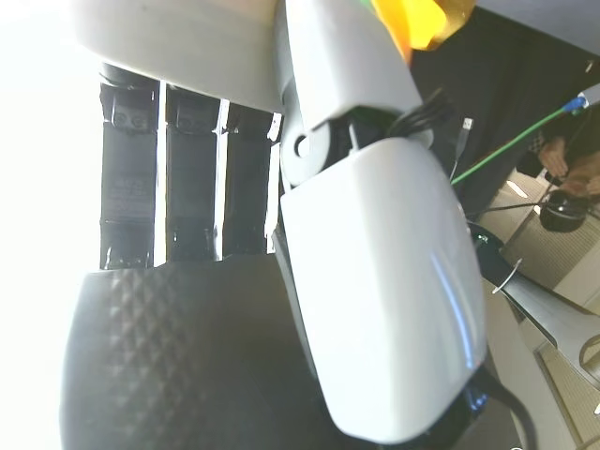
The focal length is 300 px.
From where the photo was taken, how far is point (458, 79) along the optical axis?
0.694 m

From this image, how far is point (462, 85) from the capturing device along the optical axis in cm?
70.2

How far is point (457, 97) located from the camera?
0.715 meters
